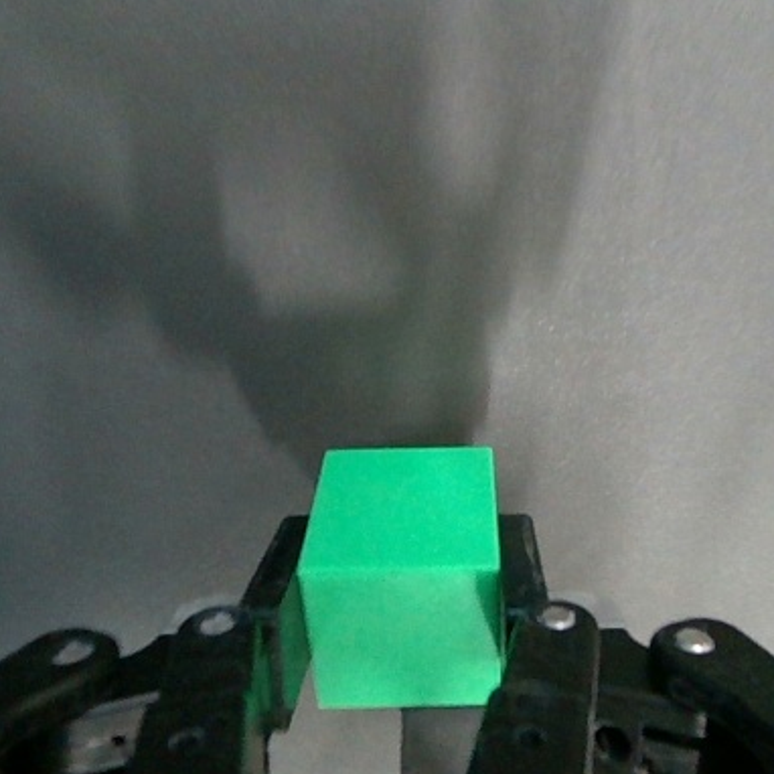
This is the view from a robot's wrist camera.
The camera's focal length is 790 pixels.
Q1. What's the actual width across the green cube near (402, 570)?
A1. ~33 mm

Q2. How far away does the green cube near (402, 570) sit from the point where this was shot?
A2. ~130 mm

